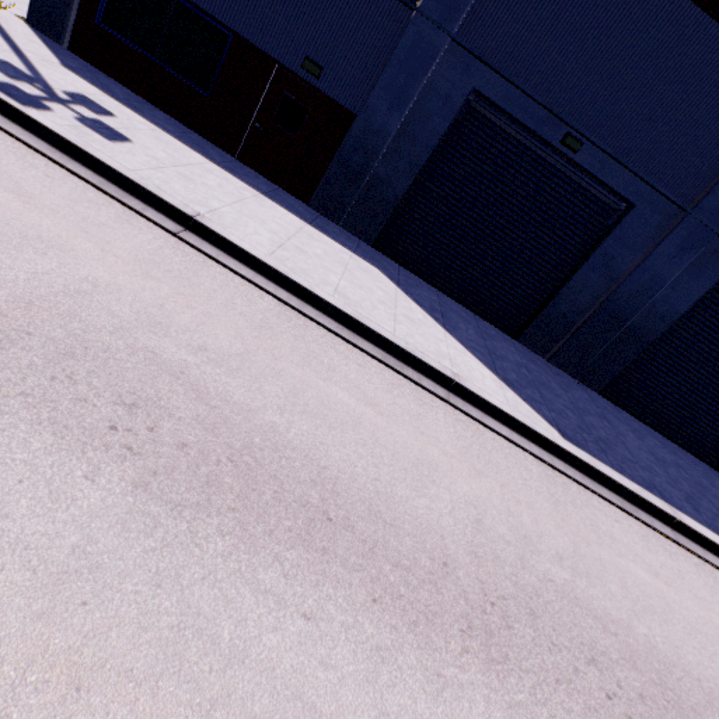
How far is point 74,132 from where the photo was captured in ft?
22.6

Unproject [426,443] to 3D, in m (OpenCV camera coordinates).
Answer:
(0.89, 1.11, 6.04)

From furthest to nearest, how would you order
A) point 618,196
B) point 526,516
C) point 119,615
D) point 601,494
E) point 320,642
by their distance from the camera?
point 618,196 > point 601,494 > point 526,516 > point 320,642 > point 119,615

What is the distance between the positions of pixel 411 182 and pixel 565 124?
376 cm

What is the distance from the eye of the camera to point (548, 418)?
8948mm

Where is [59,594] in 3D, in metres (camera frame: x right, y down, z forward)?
(-1.66, 1.29, 2.44)

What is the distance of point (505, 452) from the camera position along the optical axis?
7238mm

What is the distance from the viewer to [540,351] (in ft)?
43.2

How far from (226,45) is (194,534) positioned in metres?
11.7

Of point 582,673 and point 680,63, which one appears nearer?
point 582,673

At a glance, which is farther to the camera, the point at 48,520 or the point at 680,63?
the point at 680,63

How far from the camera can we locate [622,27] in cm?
975

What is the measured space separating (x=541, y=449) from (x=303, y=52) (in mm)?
10209

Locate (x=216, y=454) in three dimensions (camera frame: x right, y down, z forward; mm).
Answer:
(-1236, 816, 3838)

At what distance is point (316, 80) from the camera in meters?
10.6

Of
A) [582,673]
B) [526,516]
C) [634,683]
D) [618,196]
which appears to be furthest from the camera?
[618,196]

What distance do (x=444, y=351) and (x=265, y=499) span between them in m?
5.59

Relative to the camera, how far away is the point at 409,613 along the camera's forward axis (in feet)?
12.2

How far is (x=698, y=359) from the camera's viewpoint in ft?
43.4

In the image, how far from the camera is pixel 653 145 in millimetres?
10676

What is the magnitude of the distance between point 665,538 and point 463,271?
7.65m

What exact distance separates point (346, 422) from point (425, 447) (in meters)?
1.23
